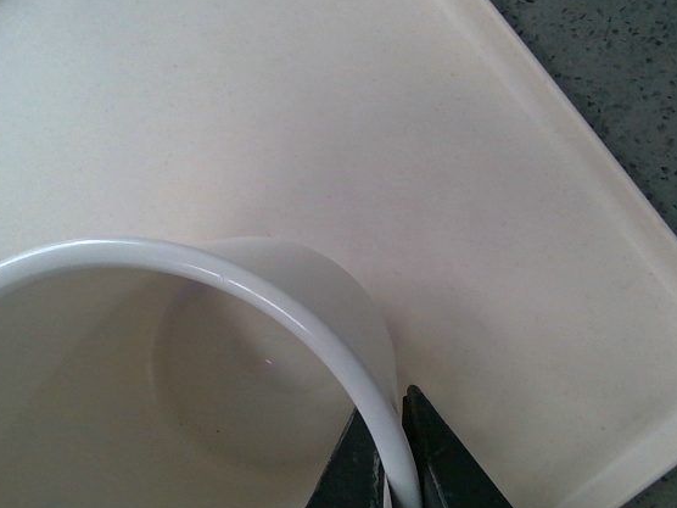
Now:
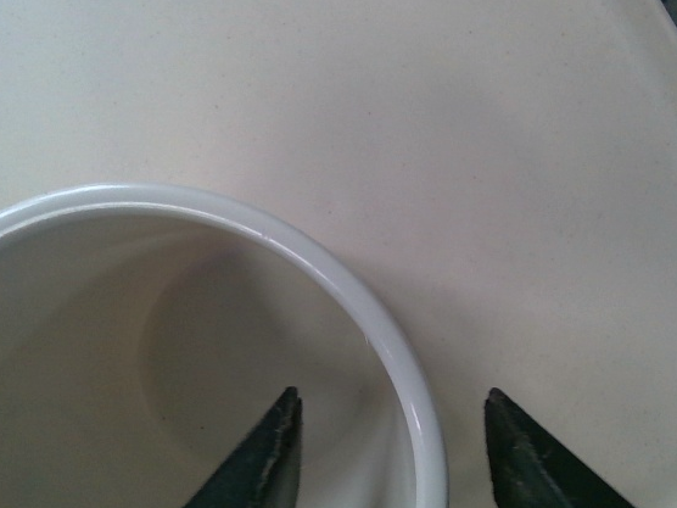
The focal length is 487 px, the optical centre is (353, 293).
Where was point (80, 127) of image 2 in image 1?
[51, 191]
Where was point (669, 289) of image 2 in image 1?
[572, 282]
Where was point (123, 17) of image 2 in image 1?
[81, 96]
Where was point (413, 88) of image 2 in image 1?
[329, 131]
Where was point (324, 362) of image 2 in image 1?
[275, 373]
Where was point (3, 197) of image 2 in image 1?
out of view
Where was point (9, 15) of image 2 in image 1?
out of view
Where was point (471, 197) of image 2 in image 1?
[389, 219]
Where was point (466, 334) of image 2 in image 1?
[398, 338]
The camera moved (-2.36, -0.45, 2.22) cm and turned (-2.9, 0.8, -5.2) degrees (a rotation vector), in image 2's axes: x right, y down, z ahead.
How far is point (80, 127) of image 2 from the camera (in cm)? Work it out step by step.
Match in image 1: (51, 191)
Lens distortion: small
Without the rotation = (51, 191) rotated by (2.9, -0.8, 5.2) degrees = (49, 136)
Parallax in x = 49 - 80 = -31 px
Pixels from centre = 49 - 353 = -304 px
Depth = (focal length * move right - pixels from centre * move ahead) / parallax = (487 * (-2.36) - (-304) * 2.22) / (-31) = (-1149.32 - (-674.88)) / (-31) = -474.44 / (-31) = 15.3 cm
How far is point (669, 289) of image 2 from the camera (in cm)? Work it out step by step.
Match in image 1: (572, 282)
Lens distortion: small
Without the rotation = (572, 282) rotated by (2.9, -0.8, 5.2) degrees = (565, 277)
Parallax in x = 565 - 669 = -104 px
Pixels from centre = 565 - 353 = 212 px
Depth = (focal length * move right - pixels from centre * move ahead) / parallax = (487 * (-2.36) - 212 * 2.22) / (-104) = (-1149.32 - 470.64) / (-104) = -1619.96 / (-104) = 15.6 cm
